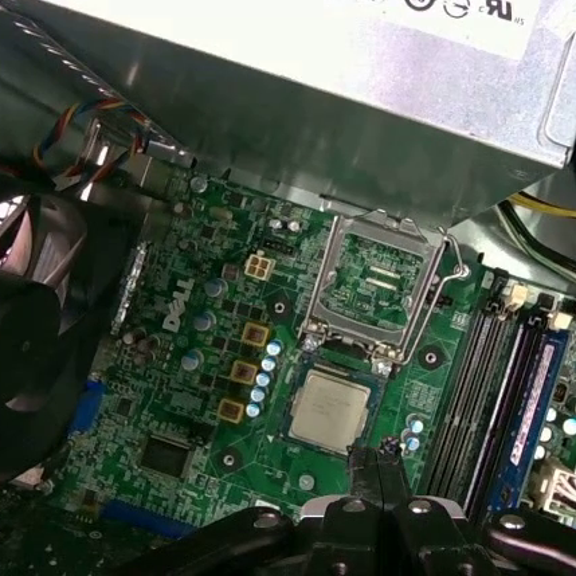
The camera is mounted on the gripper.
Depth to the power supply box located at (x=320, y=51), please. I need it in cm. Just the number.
11.5
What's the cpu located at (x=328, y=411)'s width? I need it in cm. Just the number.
3.4
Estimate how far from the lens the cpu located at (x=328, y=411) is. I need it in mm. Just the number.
246
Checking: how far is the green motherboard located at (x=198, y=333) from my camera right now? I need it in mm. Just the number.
253
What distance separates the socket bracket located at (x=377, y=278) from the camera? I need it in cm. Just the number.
25.5
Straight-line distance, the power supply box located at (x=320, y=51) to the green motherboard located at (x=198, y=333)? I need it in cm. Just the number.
17.3
